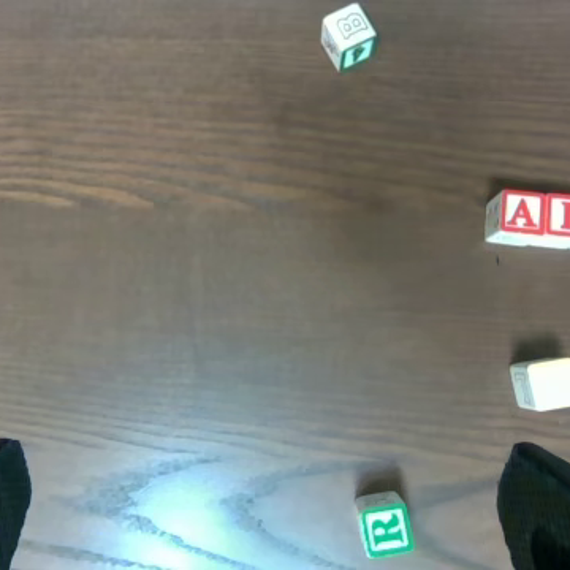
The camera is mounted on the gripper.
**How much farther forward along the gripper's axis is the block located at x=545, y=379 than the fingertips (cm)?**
That'd be 19.8cm.

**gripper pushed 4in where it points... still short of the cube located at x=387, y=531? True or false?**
true

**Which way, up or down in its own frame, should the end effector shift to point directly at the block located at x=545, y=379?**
Shift down.

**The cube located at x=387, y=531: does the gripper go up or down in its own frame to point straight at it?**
Move down.

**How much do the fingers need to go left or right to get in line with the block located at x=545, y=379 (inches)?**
Approximately 7.2in to the right.

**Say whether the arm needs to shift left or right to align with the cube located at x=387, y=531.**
I'm going with right.

